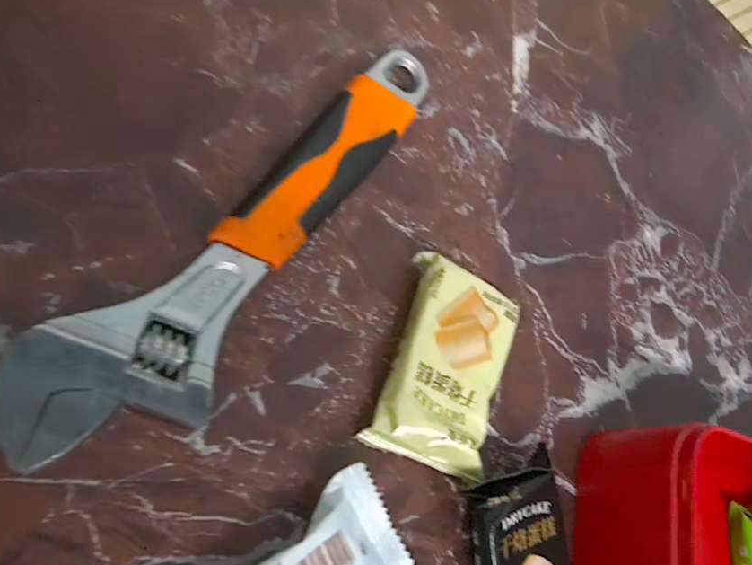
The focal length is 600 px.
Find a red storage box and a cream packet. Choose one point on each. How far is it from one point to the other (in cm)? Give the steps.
Red storage box: pixel (662, 481), depth: about 24.3 cm
Cream packet: pixel (435, 402), depth: about 23.0 cm
Difference across the image: about 9.7 cm
Depth difference = 24.3 - 23.0 = 1.3 cm
Distance = sqrt(difference across the image^2 + depth difference^2) = sqrt(9.7^2 + 1.3^2) = 9.8 cm
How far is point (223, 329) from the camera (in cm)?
19.6
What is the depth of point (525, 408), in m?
0.275
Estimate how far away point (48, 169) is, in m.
0.185
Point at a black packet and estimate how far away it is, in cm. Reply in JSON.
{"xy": [519, 534], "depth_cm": 23.7}
